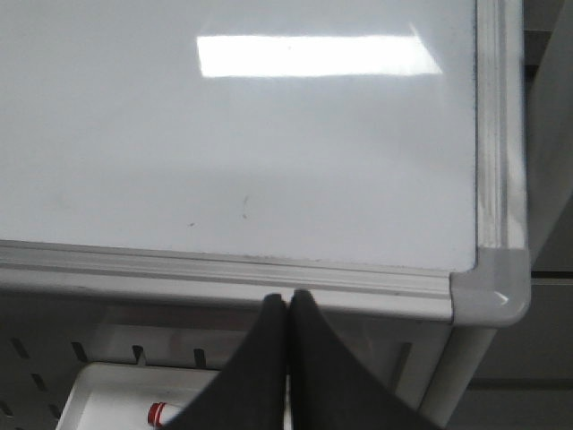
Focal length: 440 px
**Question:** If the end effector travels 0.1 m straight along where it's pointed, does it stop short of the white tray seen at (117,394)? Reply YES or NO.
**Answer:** YES

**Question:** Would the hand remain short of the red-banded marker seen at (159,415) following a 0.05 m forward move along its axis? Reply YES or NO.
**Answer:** YES

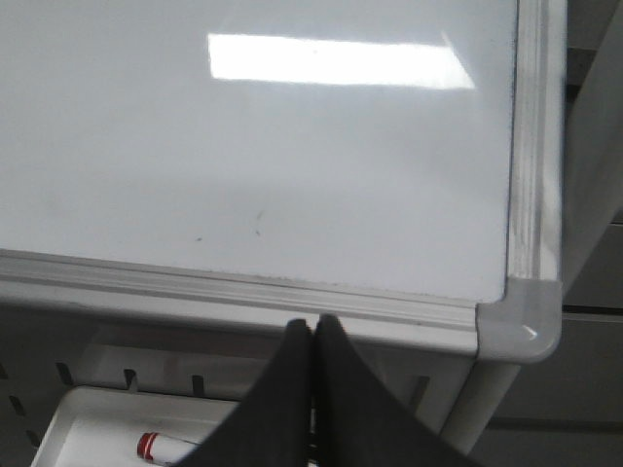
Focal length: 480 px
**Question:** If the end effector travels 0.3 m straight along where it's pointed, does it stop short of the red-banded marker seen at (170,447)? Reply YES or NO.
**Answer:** NO

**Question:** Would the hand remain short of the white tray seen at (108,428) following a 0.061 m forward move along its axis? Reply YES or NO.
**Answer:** YES

